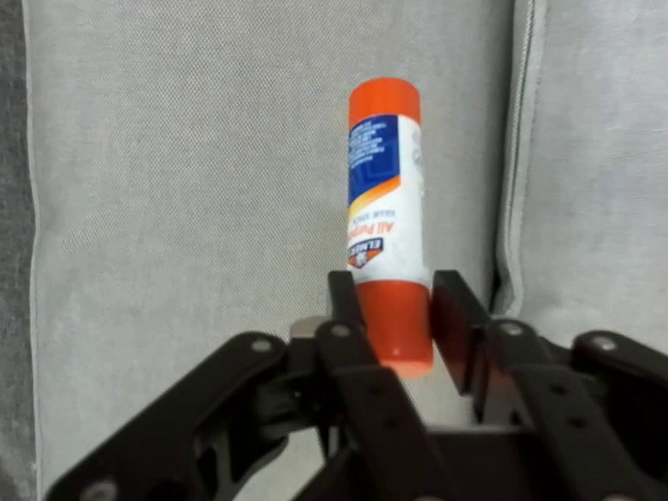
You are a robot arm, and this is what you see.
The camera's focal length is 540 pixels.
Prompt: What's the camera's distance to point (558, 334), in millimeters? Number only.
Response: 304

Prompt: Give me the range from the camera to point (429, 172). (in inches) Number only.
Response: 12.1

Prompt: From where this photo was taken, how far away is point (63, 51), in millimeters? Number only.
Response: 251

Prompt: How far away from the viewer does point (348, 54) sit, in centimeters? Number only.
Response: 26.9

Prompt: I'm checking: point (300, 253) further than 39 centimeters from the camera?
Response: No

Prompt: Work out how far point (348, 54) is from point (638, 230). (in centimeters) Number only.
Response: 16.1

